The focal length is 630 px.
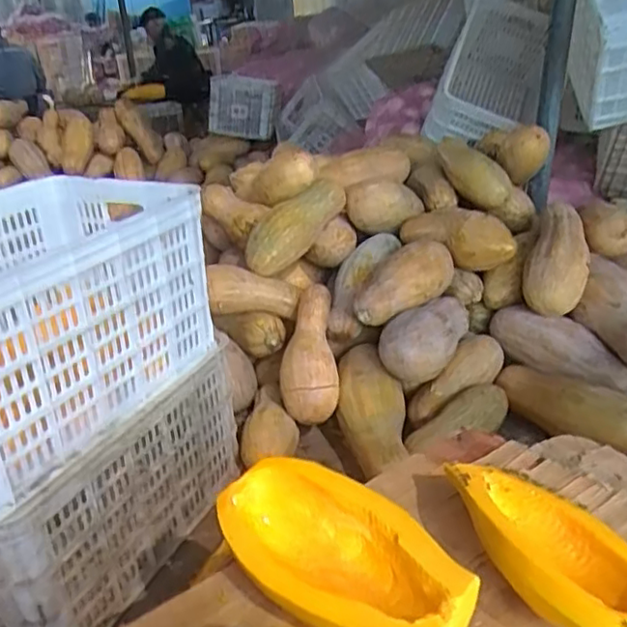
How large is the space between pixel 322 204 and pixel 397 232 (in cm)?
19.1

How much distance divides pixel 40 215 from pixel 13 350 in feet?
1.46

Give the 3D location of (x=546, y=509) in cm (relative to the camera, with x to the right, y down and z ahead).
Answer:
(21.8, 18.3, 59.5)

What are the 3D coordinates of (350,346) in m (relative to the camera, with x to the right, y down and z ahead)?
(0.081, 0.073, 1.399)

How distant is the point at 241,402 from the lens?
1.36m

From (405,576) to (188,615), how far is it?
18.9cm

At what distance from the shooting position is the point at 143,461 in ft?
3.15

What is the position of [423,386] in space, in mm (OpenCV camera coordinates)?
(226, 151, 1302)

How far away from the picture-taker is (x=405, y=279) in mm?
1297

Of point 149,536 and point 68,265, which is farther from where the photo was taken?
point 149,536

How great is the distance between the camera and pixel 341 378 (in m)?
1.23

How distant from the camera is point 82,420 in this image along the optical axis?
84.1 cm

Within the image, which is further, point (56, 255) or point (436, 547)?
point (56, 255)

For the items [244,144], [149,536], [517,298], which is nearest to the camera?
[149,536]

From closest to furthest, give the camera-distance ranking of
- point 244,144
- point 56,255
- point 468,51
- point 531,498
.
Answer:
1. point 531,498
2. point 56,255
3. point 468,51
4. point 244,144

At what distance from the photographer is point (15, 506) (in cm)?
75.4

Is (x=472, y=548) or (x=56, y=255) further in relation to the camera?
(x=56, y=255)

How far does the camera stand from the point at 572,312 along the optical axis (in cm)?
133.6

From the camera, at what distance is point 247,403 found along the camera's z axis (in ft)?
4.48

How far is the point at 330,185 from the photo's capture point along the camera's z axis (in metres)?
1.43

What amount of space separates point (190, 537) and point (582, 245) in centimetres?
98.0

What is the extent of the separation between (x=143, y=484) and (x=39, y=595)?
0.711 feet

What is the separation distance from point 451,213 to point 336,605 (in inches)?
43.60
